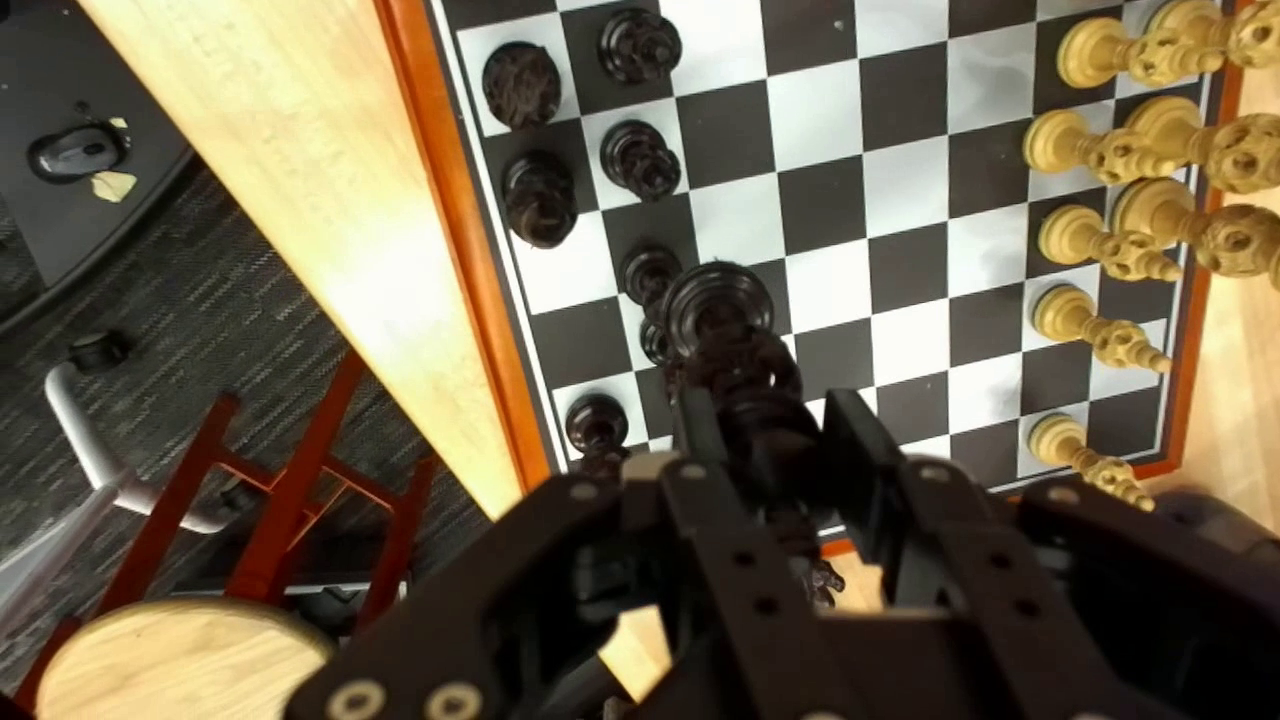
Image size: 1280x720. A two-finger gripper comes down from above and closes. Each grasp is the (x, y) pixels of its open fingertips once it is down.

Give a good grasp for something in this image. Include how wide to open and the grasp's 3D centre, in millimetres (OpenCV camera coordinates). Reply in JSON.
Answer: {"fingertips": [[1075, 373], [1132, 295]], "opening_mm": 43, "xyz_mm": [216, -12, 343]}

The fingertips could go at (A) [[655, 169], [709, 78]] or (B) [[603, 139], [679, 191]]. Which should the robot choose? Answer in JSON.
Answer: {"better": "B", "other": "finger_hits_object"}

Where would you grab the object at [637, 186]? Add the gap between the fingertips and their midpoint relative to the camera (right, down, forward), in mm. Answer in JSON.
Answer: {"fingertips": [[618, 208], [675, 123]], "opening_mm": 38, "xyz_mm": [2, -75, 283]}

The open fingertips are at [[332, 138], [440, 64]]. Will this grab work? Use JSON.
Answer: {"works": false, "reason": "misses"}

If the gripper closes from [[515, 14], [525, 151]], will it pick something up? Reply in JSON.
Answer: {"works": true}

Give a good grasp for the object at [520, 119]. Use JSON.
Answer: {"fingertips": [[462, 77], [586, 102]]}

